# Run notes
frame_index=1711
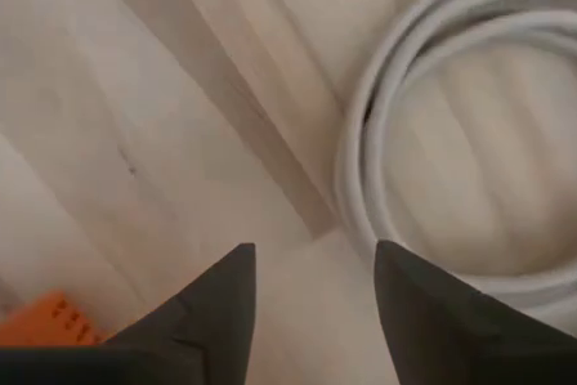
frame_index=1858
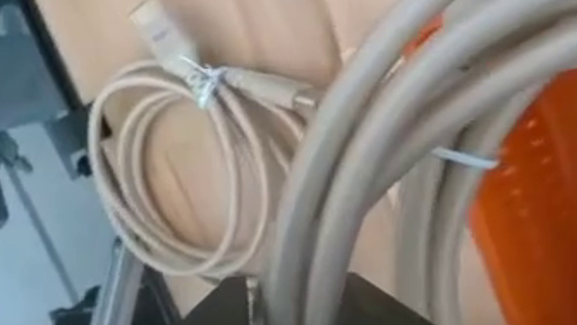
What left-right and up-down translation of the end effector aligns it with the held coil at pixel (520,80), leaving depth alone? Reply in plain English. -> Needs 0.037 m right and 0.042 m up to point at the held coil at pixel (520,80).
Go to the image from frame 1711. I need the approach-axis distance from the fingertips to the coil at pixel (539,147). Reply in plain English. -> That'd be 0.081 m.
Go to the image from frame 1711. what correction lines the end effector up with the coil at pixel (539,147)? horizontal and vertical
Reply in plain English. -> 0.104 m right and 0.009 m up should do it.
